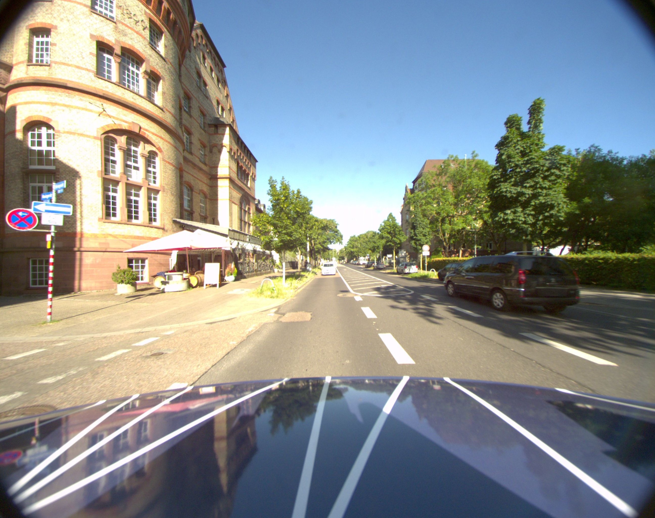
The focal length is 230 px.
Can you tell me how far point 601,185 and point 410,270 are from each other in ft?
67.6

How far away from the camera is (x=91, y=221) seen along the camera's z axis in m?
12.3

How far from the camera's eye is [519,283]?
6.21 metres

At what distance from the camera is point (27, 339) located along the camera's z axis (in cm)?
568

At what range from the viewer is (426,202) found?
92.9 ft

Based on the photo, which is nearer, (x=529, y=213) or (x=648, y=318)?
(x=648, y=318)

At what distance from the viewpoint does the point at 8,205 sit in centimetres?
1195

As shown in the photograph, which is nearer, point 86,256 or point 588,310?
point 588,310

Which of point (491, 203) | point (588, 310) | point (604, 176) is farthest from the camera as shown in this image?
point (604, 176)

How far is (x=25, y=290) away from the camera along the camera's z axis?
11525mm

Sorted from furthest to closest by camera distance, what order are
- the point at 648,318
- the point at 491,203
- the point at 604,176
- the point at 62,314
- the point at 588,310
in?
the point at 604,176
the point at 491,203
the point at 62,314
the point at 648,318
the point at 588,310

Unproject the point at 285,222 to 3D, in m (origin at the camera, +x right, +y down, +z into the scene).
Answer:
(-2.33, -2.10, 12.55)

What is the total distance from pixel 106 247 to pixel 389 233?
29842 mm

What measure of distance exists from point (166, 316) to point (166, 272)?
9258mm

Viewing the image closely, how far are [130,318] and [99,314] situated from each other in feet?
5.13

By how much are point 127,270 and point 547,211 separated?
19.3 m

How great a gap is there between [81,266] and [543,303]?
1931cm

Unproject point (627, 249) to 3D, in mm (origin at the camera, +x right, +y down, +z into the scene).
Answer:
(50379, -1995, 38773)

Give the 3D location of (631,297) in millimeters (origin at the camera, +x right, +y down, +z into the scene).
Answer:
(12125, 1427, 9226)

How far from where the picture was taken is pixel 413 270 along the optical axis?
2593cm

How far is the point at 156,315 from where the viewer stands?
25.2 feet

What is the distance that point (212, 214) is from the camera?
24709mm

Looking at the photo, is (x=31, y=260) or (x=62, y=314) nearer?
(x=62, y=314)
